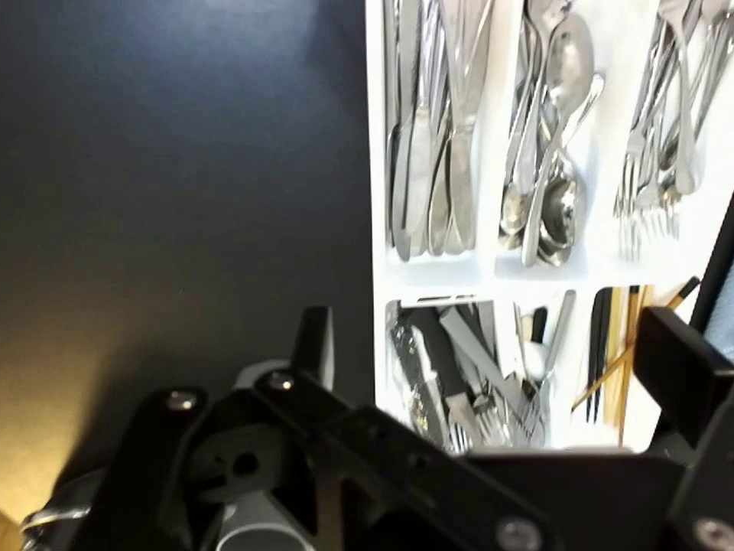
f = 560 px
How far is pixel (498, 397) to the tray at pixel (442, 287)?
14 cm.
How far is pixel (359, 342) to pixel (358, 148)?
19 cm.
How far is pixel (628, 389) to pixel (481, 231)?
23 cm.
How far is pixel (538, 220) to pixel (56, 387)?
48 cm.
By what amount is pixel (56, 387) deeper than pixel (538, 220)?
9 cm.
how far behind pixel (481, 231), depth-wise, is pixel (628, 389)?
8 cm.
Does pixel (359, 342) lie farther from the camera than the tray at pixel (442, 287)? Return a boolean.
True
